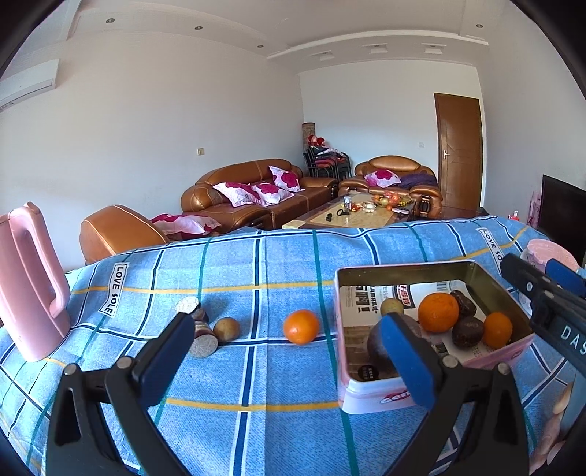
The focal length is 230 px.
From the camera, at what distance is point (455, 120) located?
2578 mm

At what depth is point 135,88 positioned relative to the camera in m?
1.46

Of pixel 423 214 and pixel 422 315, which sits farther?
pixel 423 214

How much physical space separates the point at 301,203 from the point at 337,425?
251.4 cm

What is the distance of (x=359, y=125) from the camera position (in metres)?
3.53

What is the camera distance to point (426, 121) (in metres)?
2.88

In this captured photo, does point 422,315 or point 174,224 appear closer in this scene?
point 422,315

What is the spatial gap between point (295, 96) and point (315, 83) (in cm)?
52.4

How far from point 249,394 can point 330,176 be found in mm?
3855

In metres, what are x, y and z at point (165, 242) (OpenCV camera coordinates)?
(-0.560, -0.037, 0.934)

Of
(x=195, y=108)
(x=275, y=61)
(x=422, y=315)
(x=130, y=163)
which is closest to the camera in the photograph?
(x=422, y=315)

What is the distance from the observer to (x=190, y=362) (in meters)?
0.19

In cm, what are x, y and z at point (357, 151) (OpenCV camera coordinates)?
(132.6, -185.4, 374.3)

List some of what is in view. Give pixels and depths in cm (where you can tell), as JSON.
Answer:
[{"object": "pink tin box", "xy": [403, 267], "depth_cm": 24.1}, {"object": "small brown fruit", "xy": [226, 329], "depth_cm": 21.3}, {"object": "pink kettle", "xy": [29, 282]}, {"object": "small yellowish fruit", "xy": [391, 307]}]

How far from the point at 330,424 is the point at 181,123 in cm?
278.6

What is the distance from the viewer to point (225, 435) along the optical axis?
12.2cm

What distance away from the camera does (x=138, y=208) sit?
6.203 ft

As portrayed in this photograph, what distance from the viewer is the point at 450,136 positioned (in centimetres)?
275.4
